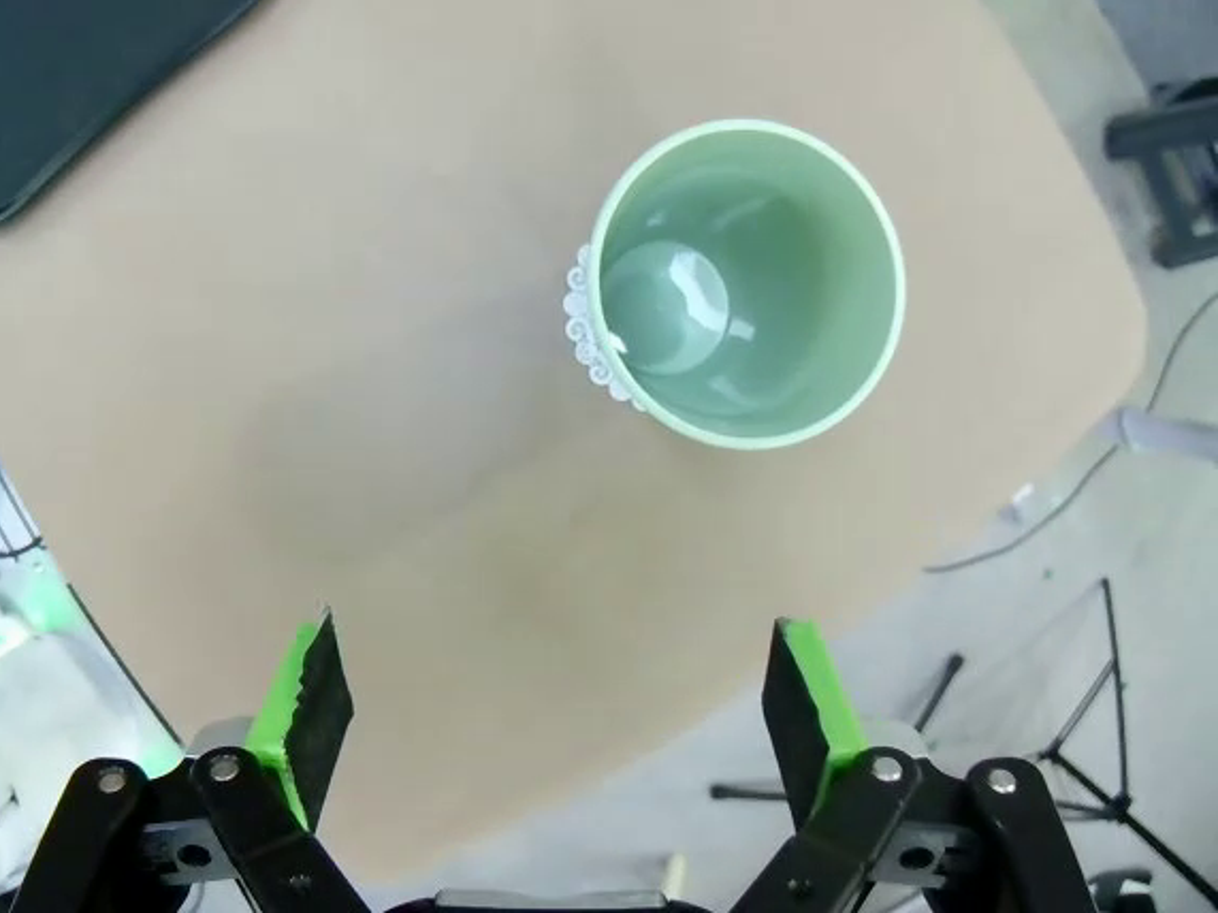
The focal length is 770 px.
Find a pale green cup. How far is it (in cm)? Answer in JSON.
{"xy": [745, 271], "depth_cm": 31.5}
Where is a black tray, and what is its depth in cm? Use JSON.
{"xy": [30, 7], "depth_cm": 33.2}
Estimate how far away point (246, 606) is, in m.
0.368
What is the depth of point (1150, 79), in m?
1.170
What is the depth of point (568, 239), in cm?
34.9
